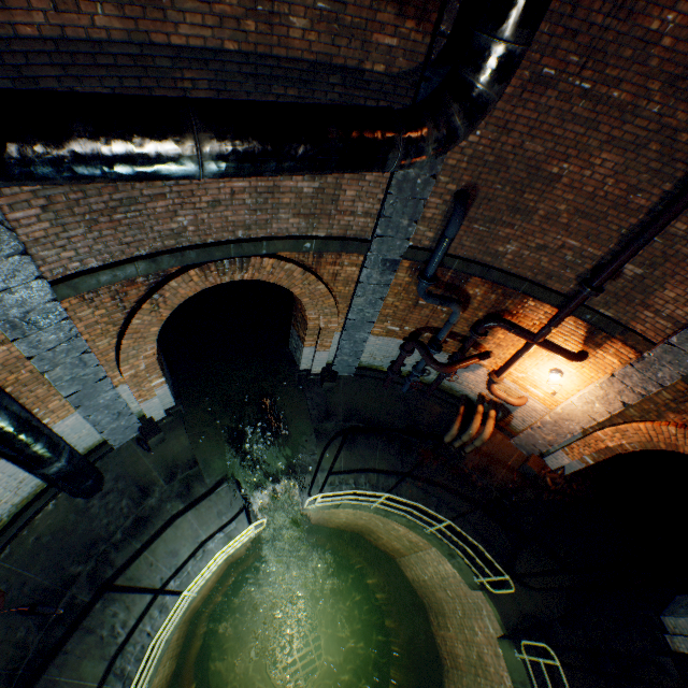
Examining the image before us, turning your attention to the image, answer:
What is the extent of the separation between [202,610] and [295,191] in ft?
44.0

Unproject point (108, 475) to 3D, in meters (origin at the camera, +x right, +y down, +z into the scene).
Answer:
(-5.03, 2.81, 7.34)

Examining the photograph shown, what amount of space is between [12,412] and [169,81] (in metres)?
4.56

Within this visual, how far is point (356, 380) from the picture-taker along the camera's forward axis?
32.3 feet

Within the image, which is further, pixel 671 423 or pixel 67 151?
pixel 671 423

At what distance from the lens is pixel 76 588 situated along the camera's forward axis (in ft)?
21.0

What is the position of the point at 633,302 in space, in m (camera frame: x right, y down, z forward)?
(5.07, -0.72, 6.02)

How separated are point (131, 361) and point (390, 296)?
5.22m

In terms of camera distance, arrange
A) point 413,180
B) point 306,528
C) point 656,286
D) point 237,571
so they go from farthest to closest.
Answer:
point 237,571
point 306,528
point 656,286
point 413,180

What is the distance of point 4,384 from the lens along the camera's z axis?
4.85 metres

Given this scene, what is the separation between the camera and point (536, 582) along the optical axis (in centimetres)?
822

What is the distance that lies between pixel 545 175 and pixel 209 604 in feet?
52.0

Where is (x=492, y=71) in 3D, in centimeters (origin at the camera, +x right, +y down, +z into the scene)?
(147, -270, 340)

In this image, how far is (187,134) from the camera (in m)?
2.74

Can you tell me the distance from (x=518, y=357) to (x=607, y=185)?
11.6 feet

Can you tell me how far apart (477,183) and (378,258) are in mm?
2011

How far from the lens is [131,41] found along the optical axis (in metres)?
3.31

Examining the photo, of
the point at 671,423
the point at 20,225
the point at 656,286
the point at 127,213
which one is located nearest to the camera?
the point at 20,225

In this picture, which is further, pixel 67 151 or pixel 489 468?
pixel 489 468

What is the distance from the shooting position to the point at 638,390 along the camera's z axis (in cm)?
662

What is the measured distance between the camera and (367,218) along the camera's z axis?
596 centimetres

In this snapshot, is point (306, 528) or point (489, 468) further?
point (306, 528)

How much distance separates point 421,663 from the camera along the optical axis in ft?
39.5
